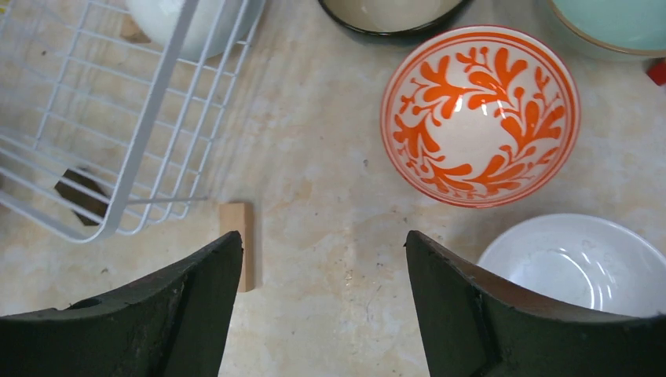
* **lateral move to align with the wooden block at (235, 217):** 0.080 m left
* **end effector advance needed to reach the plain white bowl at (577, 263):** 0.029 m
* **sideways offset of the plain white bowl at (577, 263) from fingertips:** 0.170 m right
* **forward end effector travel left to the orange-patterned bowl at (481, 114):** 0.122 m
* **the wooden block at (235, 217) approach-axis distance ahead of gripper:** 0.089 m
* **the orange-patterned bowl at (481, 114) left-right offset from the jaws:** 0.113 m right
